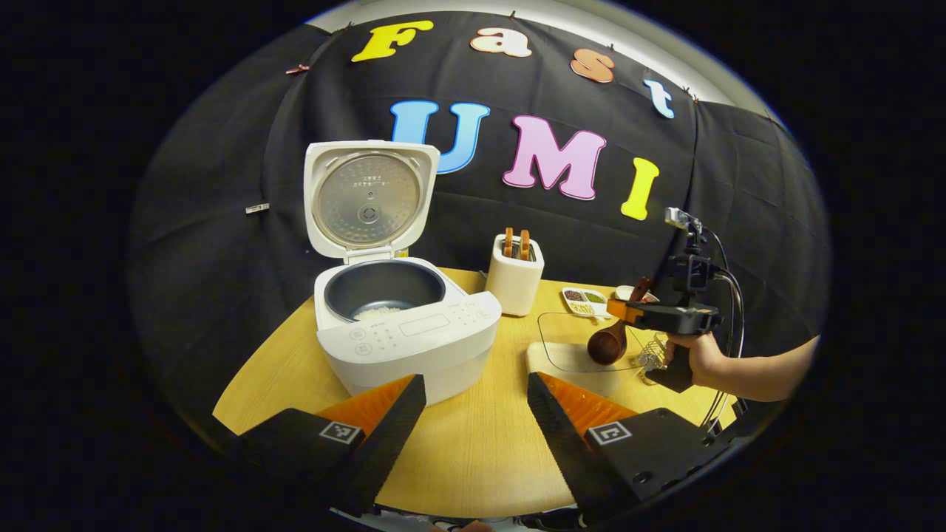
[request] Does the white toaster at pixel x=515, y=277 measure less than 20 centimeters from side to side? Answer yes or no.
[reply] yes
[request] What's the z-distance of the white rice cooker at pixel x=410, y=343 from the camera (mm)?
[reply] Maybe 210 millimeters.
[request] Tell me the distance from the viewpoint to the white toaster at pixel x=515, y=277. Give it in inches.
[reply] 20.5 inches.
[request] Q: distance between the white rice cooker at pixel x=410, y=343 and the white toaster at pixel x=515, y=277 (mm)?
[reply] I'd say 351 millimeters.
